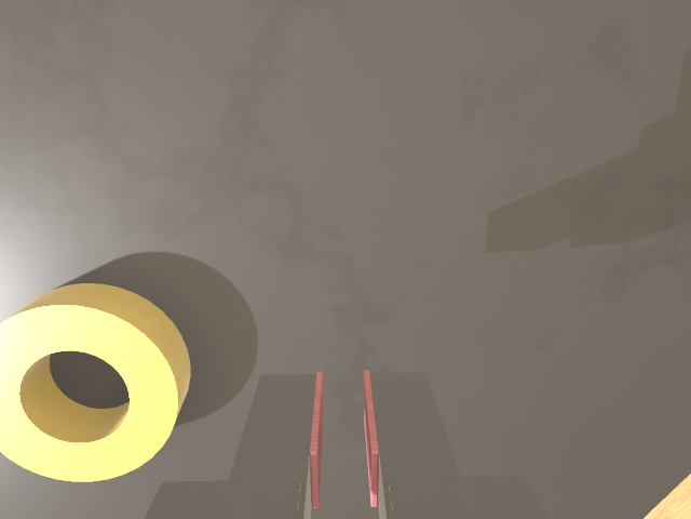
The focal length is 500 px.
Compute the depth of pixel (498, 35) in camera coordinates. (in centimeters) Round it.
15

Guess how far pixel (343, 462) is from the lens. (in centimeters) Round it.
19

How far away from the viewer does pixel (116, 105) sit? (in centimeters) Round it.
15

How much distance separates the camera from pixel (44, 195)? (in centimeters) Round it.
15

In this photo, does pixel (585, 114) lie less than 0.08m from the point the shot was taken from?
no

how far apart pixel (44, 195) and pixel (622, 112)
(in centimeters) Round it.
18

